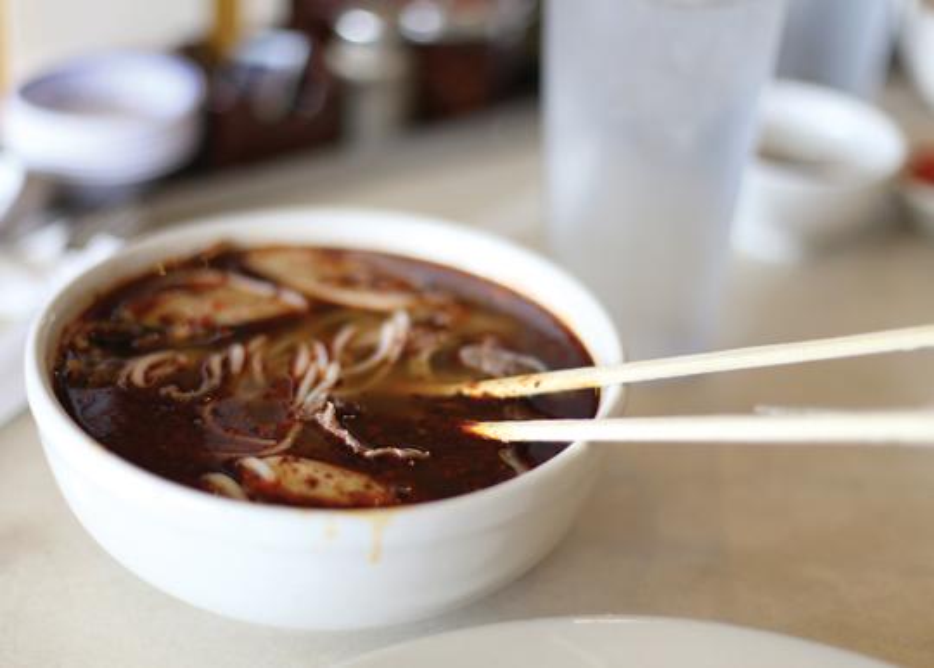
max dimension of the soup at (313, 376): 18.3 cm
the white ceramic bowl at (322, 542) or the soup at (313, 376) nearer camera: The white ceramic bowl
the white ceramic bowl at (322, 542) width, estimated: 15.8 cm
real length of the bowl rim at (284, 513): 17.5 cm
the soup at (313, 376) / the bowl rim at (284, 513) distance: 10.7 cm
